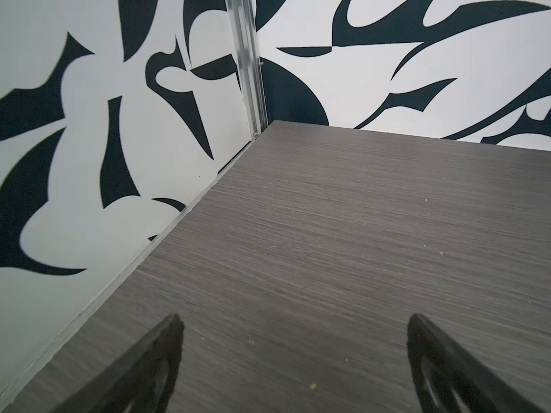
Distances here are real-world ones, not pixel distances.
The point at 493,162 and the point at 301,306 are 0.332 metres apart.
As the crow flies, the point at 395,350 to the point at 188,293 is 0.177 metres.
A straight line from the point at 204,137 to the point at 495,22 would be 0.448 metres long.
